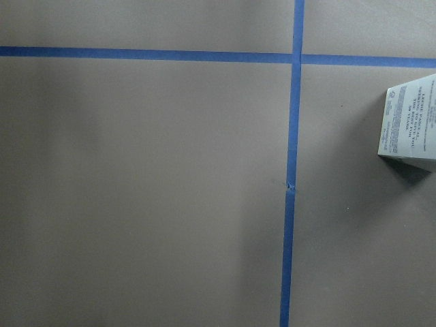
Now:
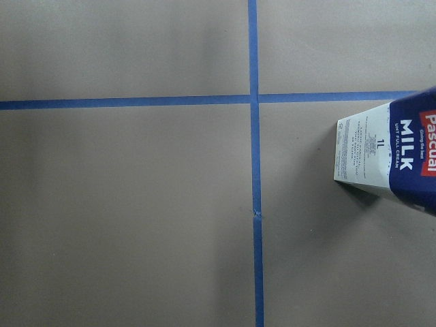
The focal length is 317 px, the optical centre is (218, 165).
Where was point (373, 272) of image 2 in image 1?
[411, 257]
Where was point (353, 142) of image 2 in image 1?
[411, 111]
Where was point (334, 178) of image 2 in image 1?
[379, 152]
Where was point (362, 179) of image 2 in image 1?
[419, 152]
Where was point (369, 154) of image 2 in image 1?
[433, 124]
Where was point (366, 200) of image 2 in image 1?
[410, 179]
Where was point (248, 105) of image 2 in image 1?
[290, 65]
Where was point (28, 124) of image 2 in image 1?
[43, 74]
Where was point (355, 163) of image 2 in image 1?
[411, 135]
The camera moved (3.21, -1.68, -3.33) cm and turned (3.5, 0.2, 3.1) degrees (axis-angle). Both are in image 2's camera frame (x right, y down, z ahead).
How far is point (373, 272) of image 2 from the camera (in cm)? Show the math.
In image 1: (411, 257)
Lens distortion: small
With the camera's turn undone = (411, 257) rotated by (-3.5, -0.2, -3.1) degrees = (418, 267)
Shift in x = 418 - 373 = 45 px
Pixels from centre = 418 - 218 = 200 px
Depth = (focal length * move right - pixels from centre * move ahead) / shift = (317 * 3.21 - 200 * (-3.33)) / 45 = (1017.57 - (-666)) / 45 = 1683.57 / 45 = 37.4 cm
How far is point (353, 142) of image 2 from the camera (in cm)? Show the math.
In image 1: (411, 111)
Lens distortion: small
With the camera's turn undone = (411, 111) rotated by (-3.5, -0.2, -3.1) degrees = (405, 121)
Shift in x = 405 - 353 = 52 px
Pixels from centre = 405 - 218 = 187 px
Depth = (focal length * move right - pixels from centre * move ahead) / shift = (317 * 3.21 - 187 * (-3.33)) / 52 = (1017.57 - (-622.71)) / 52 = 1640.28 / 52 = 31.5 cm
